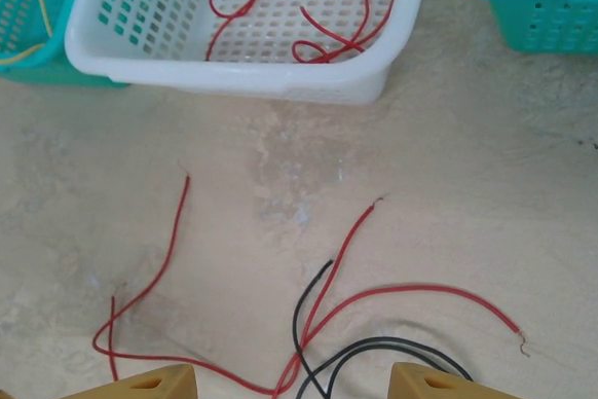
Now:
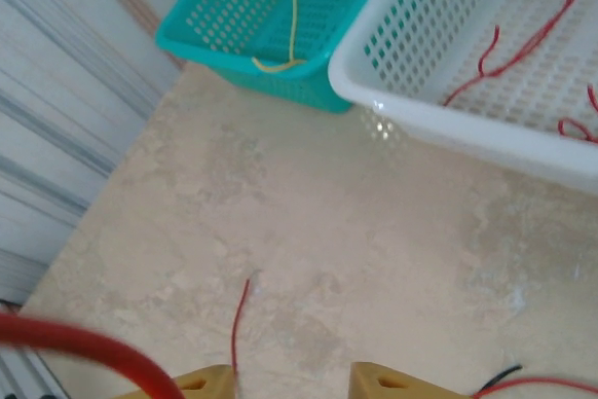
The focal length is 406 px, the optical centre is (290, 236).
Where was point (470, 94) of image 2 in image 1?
[229, 37]
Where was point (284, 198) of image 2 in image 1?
[96, 186]
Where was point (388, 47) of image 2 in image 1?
[128, 10]
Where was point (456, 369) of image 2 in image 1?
[269, 292]
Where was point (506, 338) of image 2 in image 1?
[300, 251]
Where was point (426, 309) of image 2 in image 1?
[236, 248]
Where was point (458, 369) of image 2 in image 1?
[271, 291]
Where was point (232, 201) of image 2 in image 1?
[51, 203]
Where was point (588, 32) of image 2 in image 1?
out of view
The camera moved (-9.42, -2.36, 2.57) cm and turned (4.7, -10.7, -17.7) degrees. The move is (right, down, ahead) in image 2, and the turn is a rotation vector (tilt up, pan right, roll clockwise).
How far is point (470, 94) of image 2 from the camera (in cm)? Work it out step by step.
In image 1: (229, 37)
Lens distortion: small
Without the rotation = (229, 37) rotated by (-4.7, 10.7, 17.7) degrees = (361, 79)
Shift in x = 361 - 470 = -109 px
Pixels from centre = 361 - 290 = 71 px
Depth = (focal length * move right - pixels from centre * move ahead) / shift = (406 * (-9.42) - 71 * 2.57) / (-109) = (-3824.52 - 182.47) / (-109) = -4006.99 / (-109) = 36.8 cm
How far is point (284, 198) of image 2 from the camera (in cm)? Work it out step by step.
In image 1: (96, 186)
Lens distortion: small
Without the rotation = (96, 186) rotated by (-4.7, 10.7, 17.7) degrees = (200, 180)
Shift in x = 200 - 284 = -84 px
Pixels from centre = 200 - 290 = -90 px
Depth = (focal length * move right - pixels from centre * move ahead) / shift = (406 * (-9.42) - (-90) * 2.57) / (-84) = (-3824.52 - (-231.3)) / (-84) = -3593.22 / (-84) = 42.8 cm
